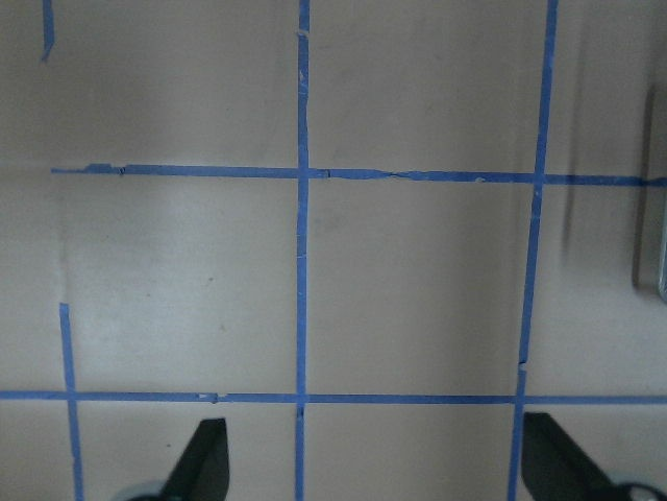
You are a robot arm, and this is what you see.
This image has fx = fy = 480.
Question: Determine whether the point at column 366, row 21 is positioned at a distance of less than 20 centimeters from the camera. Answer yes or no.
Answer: No

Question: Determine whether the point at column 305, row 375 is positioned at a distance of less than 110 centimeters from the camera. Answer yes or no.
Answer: Yes

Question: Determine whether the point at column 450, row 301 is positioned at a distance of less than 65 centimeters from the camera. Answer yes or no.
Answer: Yes

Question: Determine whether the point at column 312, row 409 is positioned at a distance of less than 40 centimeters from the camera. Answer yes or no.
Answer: No

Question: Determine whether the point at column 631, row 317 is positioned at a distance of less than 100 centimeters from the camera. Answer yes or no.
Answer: Yes

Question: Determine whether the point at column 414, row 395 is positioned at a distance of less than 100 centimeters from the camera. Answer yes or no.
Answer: Yes

